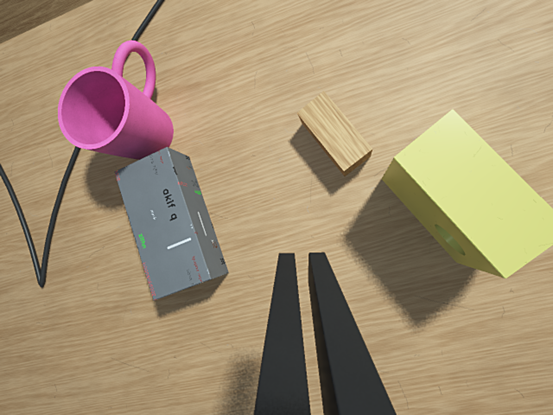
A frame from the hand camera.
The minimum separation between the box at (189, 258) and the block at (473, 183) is 17.7 centimeters.
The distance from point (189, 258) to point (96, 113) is 18.1 centimeters.
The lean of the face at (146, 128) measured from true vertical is 4 deg.
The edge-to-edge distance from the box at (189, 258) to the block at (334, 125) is 12.7 centimeters.
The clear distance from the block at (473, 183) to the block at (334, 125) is 2.3 centimeters.
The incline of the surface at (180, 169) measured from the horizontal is 90 deg.
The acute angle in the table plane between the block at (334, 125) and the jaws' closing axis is 54 deg.
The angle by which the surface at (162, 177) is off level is 0 deg.
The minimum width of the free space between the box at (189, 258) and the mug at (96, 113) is 1.0 centimeters.
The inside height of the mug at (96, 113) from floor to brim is 7.9 centimeters.
